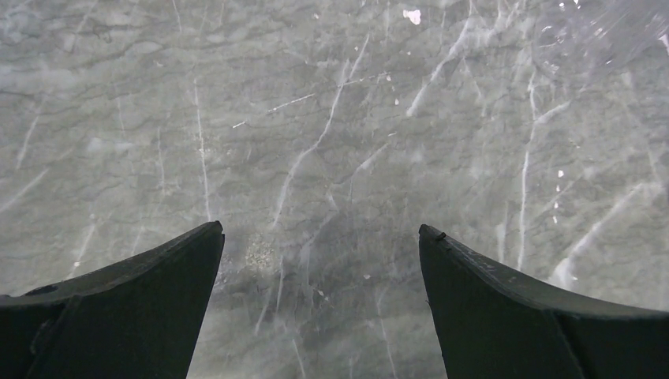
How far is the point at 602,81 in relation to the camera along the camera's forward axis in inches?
8.83

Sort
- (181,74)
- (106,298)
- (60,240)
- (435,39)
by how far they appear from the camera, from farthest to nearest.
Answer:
(435,39), (181,74), (60,240), (106,298)

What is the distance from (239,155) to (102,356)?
0.431 feet

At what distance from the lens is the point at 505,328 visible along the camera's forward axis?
0.074 meters

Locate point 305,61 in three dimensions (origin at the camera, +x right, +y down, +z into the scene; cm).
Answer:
(-1.7, -7.9, 20.6)

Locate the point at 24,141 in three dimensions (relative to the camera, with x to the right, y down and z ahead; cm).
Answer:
(-16.7, -2.7, 18.2)

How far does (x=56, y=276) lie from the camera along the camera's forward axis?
171 millimetres

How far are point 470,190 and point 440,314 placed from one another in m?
0.103

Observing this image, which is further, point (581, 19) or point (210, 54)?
point (581, 19)

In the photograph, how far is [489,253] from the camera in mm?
195

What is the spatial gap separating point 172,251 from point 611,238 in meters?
0.240

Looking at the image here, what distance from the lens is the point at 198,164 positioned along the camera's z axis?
188 mm

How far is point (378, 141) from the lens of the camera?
0.201 metres

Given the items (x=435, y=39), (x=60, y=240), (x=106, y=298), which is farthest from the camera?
(x=435, y=39)

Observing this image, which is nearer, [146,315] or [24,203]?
[146,315]

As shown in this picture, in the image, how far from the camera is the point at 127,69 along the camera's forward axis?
0.194 m

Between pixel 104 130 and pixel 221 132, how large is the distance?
0.063 m

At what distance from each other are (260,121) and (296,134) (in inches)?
0.86

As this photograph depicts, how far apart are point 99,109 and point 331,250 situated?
15.2 centimetres

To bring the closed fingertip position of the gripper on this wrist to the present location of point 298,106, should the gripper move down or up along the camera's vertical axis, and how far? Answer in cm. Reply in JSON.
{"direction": "up", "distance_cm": 6.8}

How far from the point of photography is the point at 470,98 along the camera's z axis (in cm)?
21.2

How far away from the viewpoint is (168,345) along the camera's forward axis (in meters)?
0.102

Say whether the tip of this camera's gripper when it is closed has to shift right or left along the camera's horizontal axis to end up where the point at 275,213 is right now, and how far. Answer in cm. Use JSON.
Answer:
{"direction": "left", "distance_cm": 2.6}

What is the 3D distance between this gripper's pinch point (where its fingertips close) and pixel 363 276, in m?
0.052

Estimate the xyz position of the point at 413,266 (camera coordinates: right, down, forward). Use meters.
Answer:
(0.045, 0.042, 0.190)

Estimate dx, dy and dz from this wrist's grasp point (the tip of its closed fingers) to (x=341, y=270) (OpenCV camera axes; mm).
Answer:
(11, 25, 36)
